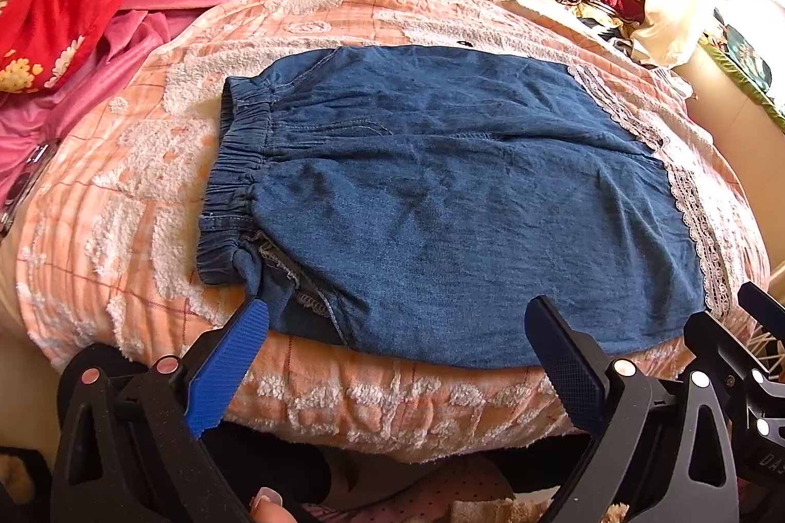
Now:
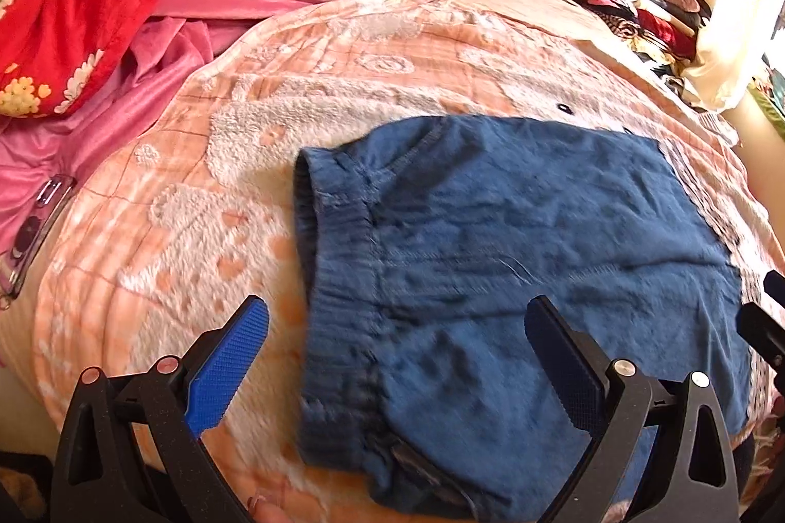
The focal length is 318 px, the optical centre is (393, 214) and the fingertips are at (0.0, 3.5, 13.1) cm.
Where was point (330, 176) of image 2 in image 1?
[244, 89]
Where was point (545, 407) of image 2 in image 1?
[405, 230]
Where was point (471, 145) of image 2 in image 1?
[354, 61]
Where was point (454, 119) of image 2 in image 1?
[345, 48]
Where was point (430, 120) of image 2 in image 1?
[326, 51]
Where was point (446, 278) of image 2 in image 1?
[319, 137]
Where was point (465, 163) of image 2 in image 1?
[345, 70]
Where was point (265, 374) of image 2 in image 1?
[183, 213]
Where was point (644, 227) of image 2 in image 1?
[526, 110]
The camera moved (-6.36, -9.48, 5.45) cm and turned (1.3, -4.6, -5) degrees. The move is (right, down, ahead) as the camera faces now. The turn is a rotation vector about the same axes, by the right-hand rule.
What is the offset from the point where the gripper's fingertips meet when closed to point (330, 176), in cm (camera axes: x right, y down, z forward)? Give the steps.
In image 1: (244, 89)
Lens distortion: too large to triangulate
Depth ≈ 21.2 cm
Right of the camera = (x - centre x) × depth / focal length = (330 - 393) × 21.2 / 318 = -4.2 cm
Down from the camera = (y - centre y) × depth / focal length = (176 - 214) × 21.2 / 318 = -2.5 cm
Offset = (right, down, depth) - fingertips = (-4.2, -2.5, 21.2) - (0.0, 3.5, 13.1) = (-4.2, -6.0, 8.1) cm
Is that point where the fingertips would close? no
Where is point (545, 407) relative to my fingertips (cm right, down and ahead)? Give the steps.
In image 1: (405, 230)
Lens distortion: too large to triangulate
Depth ≈ 14.0 cm
Right of the camera ≈ 8.6 cm
Down from the camera ≈ 10.9 cm
Offset = (right, down, depth) - fingertips = (8.6, 10.9, 14.0) - (0.0, 3.5, 13.1) = (8.6, 7.4, 0.9) cm
Is that point where the fingertips would close? no
